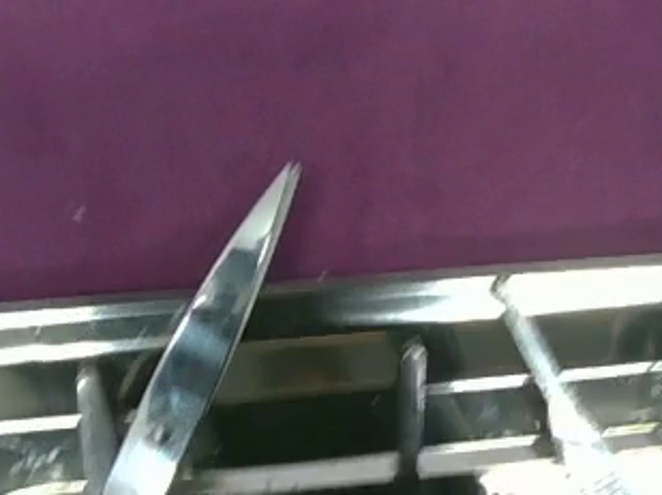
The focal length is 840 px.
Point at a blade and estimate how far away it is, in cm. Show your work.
Position in the image: (187, 376)
Opposite edges: (161, 361), (218, 387)
Size in pixels = √((218 − 161)² + (387 − 361)²) = 63 px
Physical size ≈ 1.0 cm
Depth = focal length × physical size ÷ size in pixels = 840 × 1.0 ÷ 63 = 13.3 cm
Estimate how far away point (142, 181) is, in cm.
14.0
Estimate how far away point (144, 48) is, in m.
0.136
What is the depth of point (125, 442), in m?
0.142
